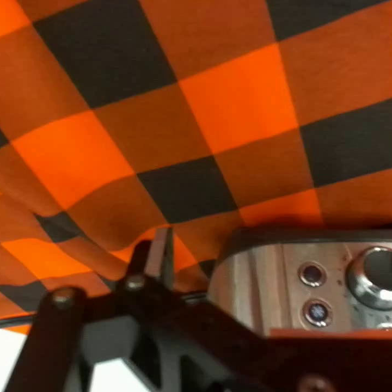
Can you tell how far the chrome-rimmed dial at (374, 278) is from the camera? 183 millimeters
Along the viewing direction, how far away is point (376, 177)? 187 millimeters
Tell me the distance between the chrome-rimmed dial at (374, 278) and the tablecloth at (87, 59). 157 millimeters
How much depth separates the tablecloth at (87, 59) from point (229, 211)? 54 millimeters
